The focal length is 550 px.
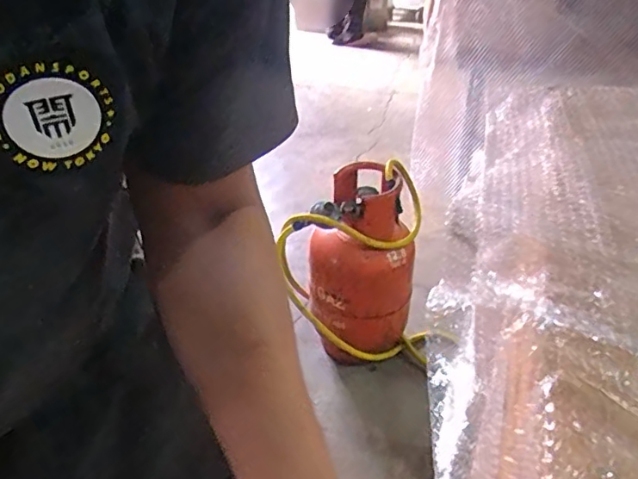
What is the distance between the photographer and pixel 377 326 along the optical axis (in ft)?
5.03

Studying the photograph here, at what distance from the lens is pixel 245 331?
376mm

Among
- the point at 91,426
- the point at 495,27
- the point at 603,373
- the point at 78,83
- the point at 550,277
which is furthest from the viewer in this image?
the point at 495,27

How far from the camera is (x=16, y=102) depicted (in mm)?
225

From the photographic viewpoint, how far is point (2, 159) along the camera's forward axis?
23.6cm

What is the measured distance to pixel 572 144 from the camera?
624mm

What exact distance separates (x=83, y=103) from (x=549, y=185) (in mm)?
465

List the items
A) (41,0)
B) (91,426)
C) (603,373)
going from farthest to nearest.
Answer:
(91,426) → (603,373) → (41,0)

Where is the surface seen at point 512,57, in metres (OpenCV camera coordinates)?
(0.526, -0.494, 1.470)

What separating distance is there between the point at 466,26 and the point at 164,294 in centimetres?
140.2

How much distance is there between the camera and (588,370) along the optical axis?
0.35m

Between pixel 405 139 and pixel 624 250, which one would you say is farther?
pixel 405 139

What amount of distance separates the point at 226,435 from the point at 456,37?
1501 mm

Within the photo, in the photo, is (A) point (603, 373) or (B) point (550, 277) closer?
(A) point (603, 373)

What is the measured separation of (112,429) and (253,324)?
0.850ft

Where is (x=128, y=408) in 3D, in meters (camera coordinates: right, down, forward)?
(-0.189, 0.168, 0.546)

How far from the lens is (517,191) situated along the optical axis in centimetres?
56.0

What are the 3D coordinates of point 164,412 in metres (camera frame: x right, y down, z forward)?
(-0.162, 0.181, 0.577)

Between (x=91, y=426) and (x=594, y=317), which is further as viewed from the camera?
(x=91, y=426)

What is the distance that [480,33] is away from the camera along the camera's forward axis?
4.980ft

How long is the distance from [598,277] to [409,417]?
3.757ft

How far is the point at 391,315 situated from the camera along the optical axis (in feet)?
5.00

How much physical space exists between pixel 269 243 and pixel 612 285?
26.0 centimetres
